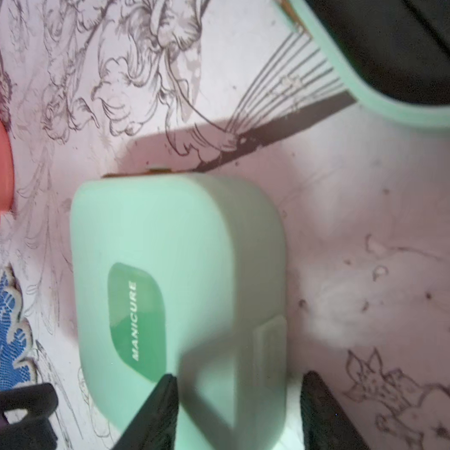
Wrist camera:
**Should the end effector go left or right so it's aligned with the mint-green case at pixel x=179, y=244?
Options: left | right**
left

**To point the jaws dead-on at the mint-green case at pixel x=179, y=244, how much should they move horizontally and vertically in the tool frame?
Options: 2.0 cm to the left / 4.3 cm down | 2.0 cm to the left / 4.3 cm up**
2.0 cm to the left / 4.3 cm up

